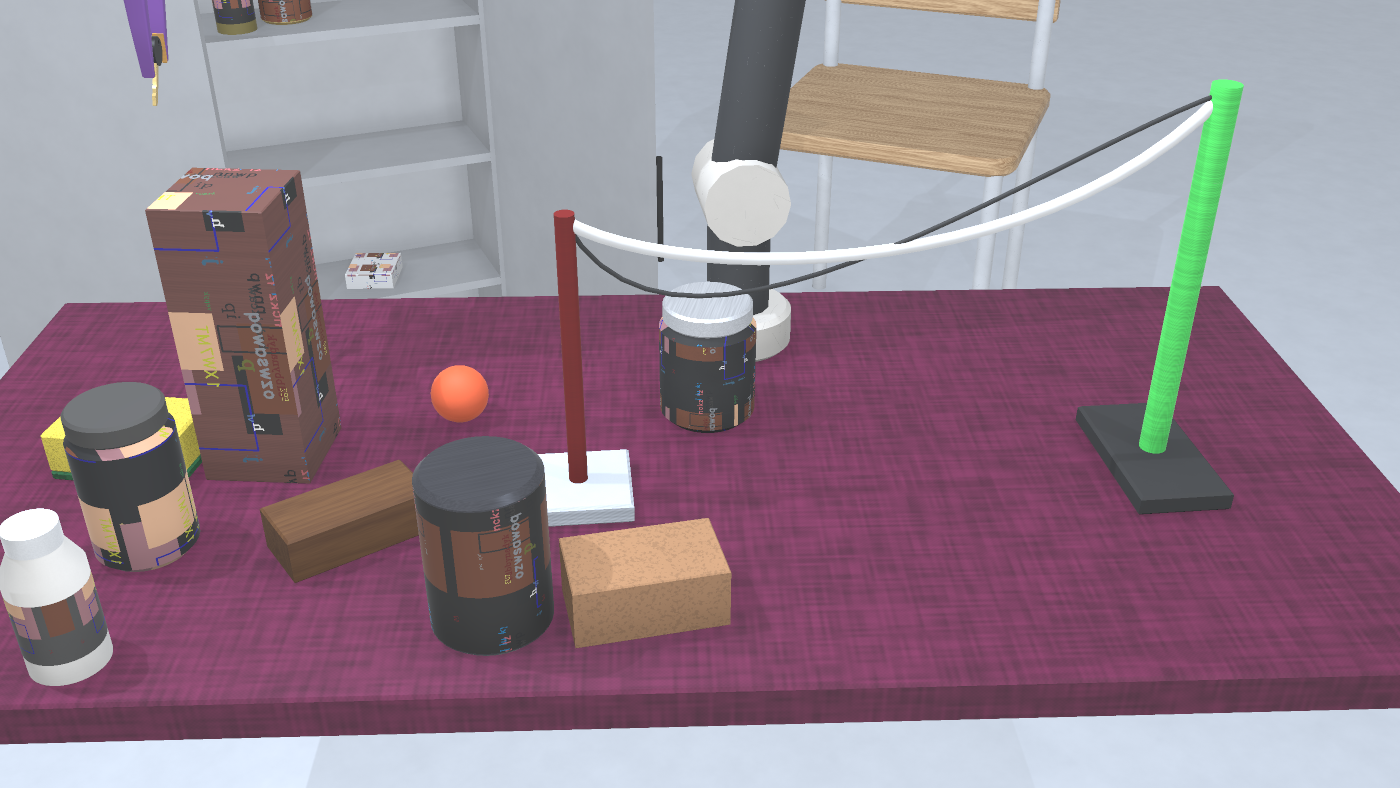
The bottle at (52,600) — depth (inches)? Tell me briefly.
=> Depth: 28.2 inches.
Any idea how far the point at (184,331) is from the point at (591,623) (inches)? Tell me briefly.
=> Best guess: 13.4 inches.
How far away from the viewer does the key at (157,62) sit (inches)? Tell me briefly.
=> 36.4 inches.
Can you tell how far the ball at (459,393) is from the camera (inches)? Answer in a sentence.
=> It's 37.9 inches away.
